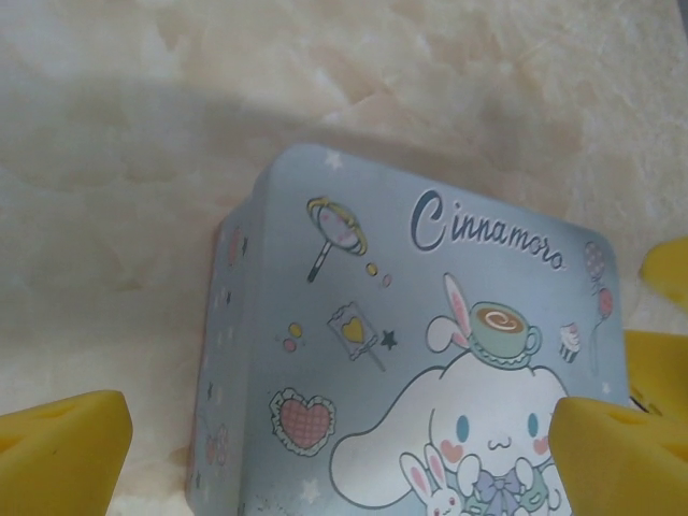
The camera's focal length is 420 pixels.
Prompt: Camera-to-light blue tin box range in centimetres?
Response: Its depth is about 12.6 centimetres.

